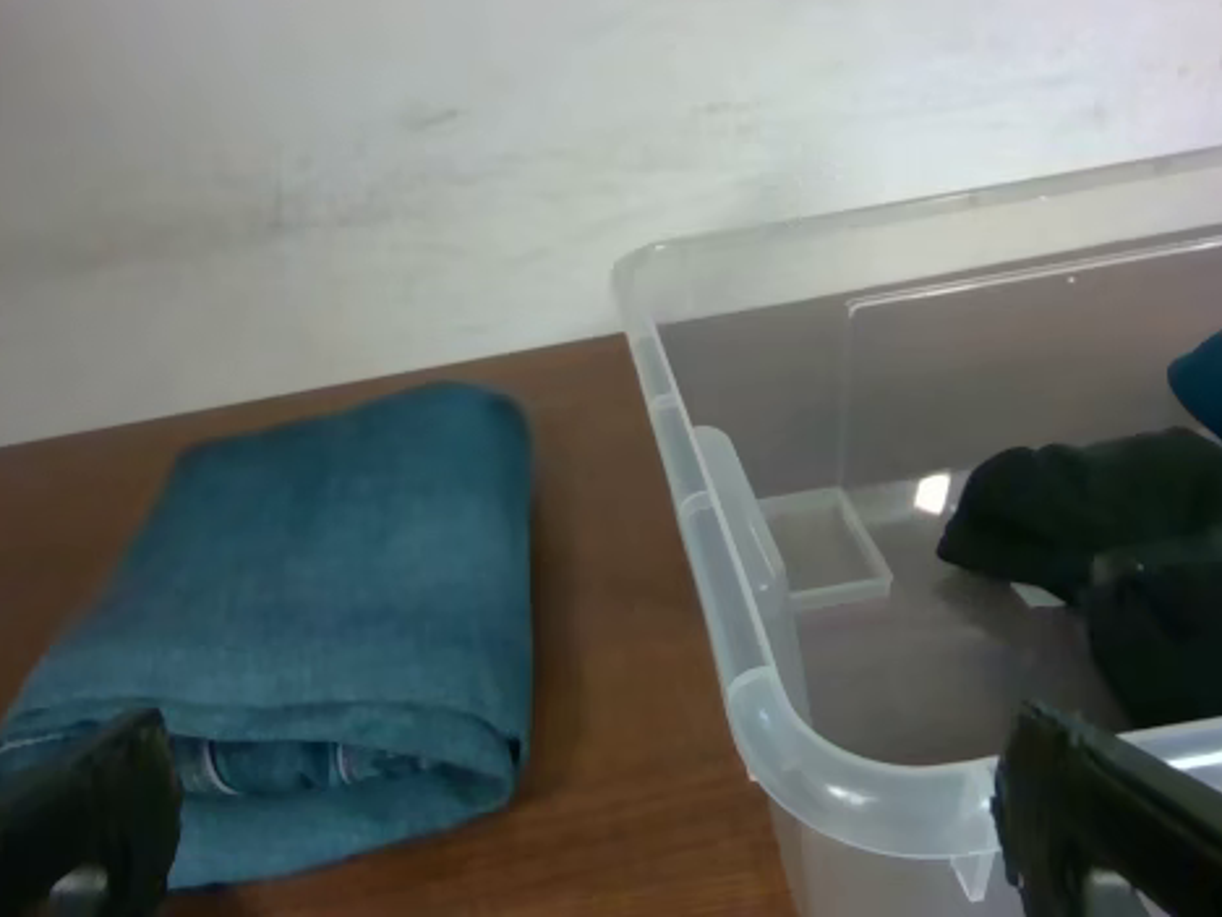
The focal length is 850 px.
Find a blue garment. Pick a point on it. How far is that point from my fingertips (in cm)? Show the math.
Where the fingertips would meet: pixel (586, 749), depth ≈ 9.5 cm
Blue garment: pixel (312, 617), depth ≈ 31.7 cm
Forward = object depth - fingertip depth = 31.7 - 9.5 = 22.2 cm
Right of the fingertips ≈ -10.5 cm
Down from the fingertips ≈ 2.9 cm
Distance = √(forward² + right² + down²) = √(22.2² + (-10.5)² + 2.9²) = 24.7 cm
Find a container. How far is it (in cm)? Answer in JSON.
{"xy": [873, 343], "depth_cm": 37.3}
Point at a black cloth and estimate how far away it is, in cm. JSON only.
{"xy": [1058, 502], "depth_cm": 31.6}
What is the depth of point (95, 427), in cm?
63.7
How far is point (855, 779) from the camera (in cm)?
13.3
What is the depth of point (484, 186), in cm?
57.3
